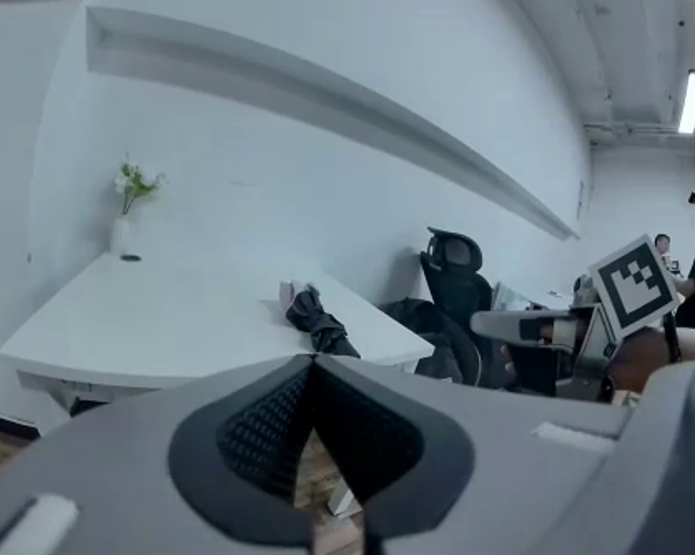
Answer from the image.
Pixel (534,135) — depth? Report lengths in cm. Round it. 152cm
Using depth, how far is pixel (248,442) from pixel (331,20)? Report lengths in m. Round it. 1.02m
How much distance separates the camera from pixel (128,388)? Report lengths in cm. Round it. 27cm
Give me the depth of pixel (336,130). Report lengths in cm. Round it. 87cm
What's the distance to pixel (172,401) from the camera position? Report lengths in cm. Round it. 7cm
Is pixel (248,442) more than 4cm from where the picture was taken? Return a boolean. true
